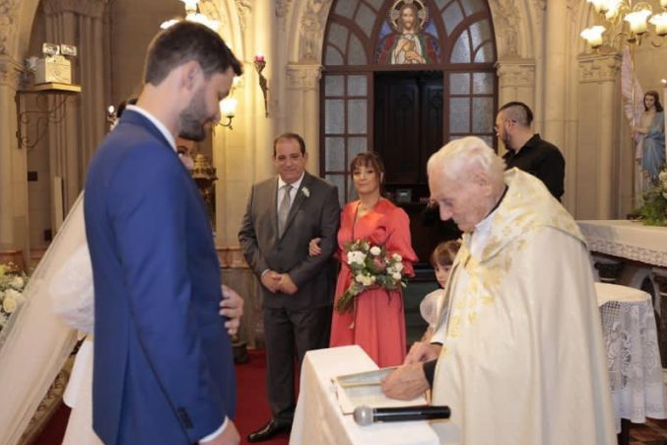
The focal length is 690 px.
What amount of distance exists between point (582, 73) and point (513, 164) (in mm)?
2816

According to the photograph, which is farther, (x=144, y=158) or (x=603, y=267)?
(x=603, y=267)

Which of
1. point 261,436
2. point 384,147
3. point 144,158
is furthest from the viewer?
point 384,147

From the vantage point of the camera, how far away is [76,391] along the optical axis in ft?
8.52

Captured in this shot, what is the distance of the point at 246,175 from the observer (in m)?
7.20

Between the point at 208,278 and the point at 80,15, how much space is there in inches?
370

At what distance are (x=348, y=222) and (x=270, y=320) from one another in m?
0.84

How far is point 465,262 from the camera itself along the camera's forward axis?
2389 mm

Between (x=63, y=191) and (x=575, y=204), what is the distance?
6845mm

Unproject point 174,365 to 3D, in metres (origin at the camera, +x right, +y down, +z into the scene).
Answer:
(-0.37, 0.33, 1.60)

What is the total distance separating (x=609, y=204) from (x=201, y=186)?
426cm

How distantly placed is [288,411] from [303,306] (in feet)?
2.27

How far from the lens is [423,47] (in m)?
8.01

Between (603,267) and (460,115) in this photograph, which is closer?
(603,267)

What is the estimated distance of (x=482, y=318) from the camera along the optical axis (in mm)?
2179

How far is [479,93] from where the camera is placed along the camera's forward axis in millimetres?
7873

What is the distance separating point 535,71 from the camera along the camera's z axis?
7355 millimetres

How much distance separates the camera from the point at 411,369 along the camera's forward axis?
231 centimetres

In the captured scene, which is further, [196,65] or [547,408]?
[547,408]

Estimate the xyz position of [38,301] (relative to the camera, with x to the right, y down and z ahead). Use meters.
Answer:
(-1.17, 0.31, 2.74)

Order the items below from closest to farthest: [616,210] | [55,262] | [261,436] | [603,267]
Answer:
[55,262]
[261,436]
[603,267]
[616,210]

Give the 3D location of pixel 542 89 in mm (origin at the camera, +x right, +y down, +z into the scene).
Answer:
(2213, -1410, 7309)

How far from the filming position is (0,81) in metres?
6.70
